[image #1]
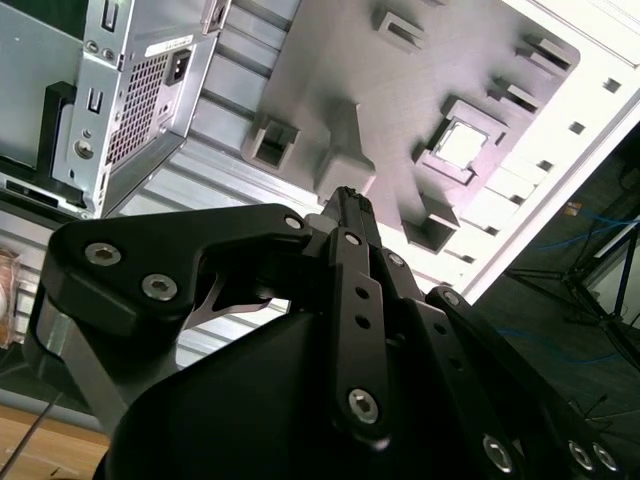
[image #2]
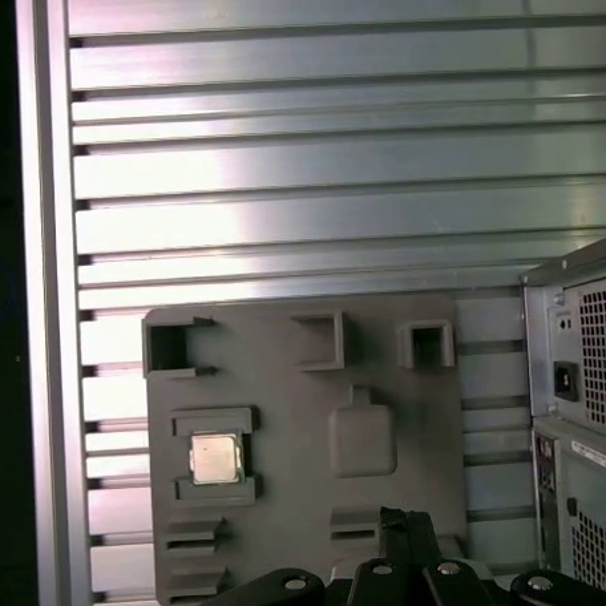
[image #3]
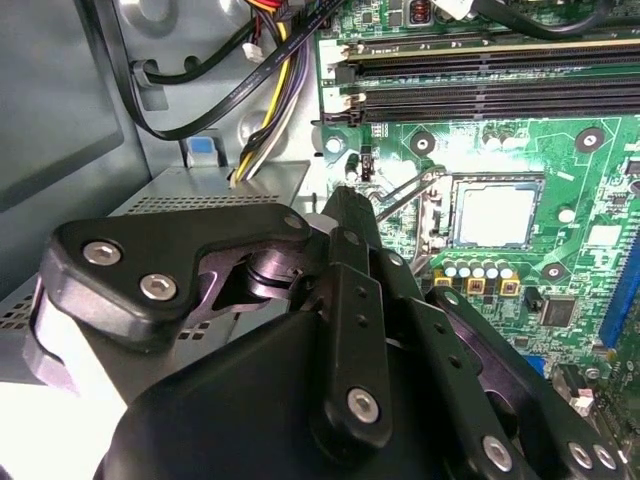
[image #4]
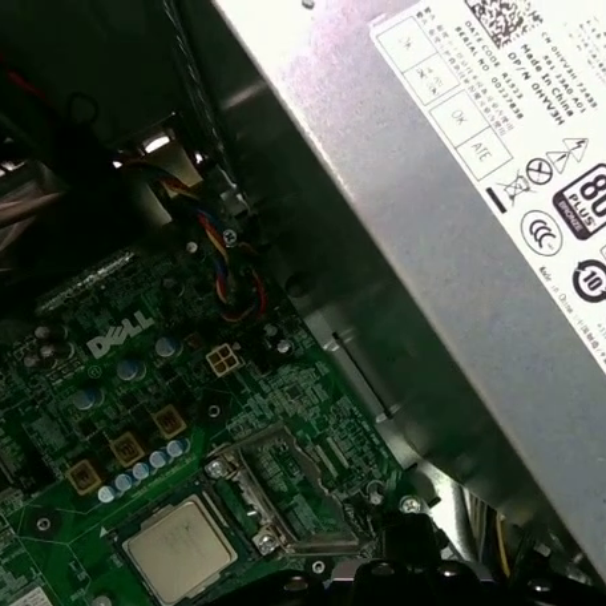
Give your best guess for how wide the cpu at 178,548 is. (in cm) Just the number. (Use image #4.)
3.3
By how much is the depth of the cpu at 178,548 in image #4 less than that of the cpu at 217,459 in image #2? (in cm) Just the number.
15.3
